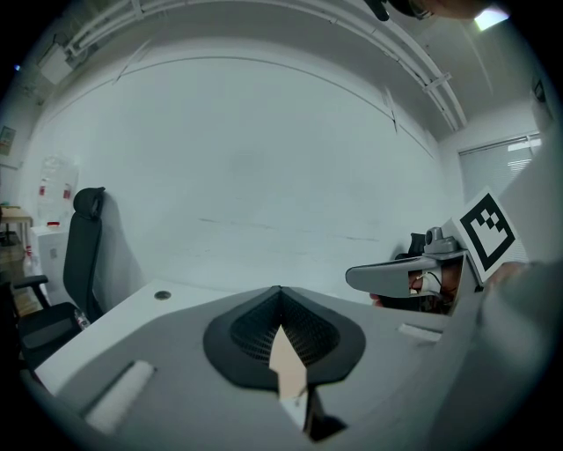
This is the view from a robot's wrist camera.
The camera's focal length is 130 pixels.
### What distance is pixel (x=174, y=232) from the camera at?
About 0.499 m

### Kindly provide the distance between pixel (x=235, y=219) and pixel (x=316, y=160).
About 0.496 m

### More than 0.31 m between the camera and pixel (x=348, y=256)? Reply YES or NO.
YES

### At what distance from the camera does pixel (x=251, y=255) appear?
About 0.576 m

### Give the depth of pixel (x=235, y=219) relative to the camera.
About 0.560 m

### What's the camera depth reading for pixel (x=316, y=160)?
About 0.638 m

